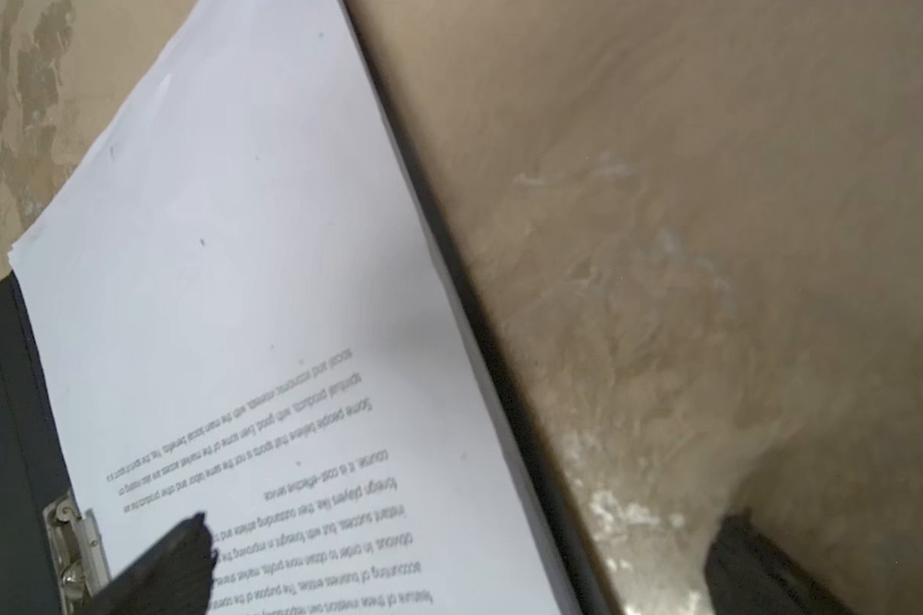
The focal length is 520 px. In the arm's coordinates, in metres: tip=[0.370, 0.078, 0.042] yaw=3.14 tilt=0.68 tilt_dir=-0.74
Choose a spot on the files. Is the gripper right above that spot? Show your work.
Files: pixel (254, 285)
Going straight down, the gripper lands at: (521, 490)
Gap right in the picture ≈ -0.091 m
Gap up in the picture ≈ 0.042 m
Picture right, in the arm's axes = (cos(yaw), sin(yaw)) = (cos(3.14), sin(3.14)) = (-1.000, 0.002)
Picture up, in the arm's axes = (-sin(yaw), cos(yaw)) = (-0.002, -1.000)
Move = gap right * picture right + gap up * picture up = -0.091 * (-1.000, 0.002) + 0.042 * (-0.002, -1.000) = (0.091, -0.042) m
Target = tip + move = (0.370, 0.078) + (0.091, -0.042) = (0.461, 0.036) m
Length of the move = sqrt(0.091^2 + (-0.042)^2) = 0.100 m
Lined up (within 0.02 m)? 0.100 >= 0.02, so no
